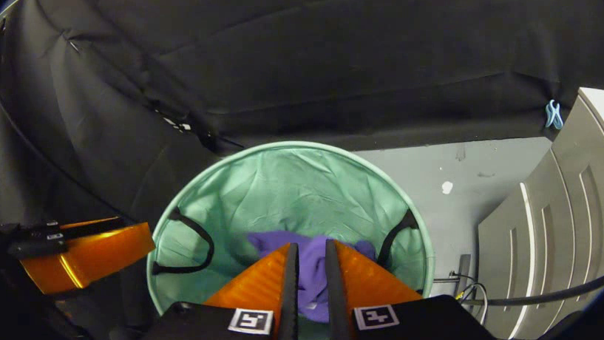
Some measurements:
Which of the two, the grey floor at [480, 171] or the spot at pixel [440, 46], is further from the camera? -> grey floor at [480, 171]
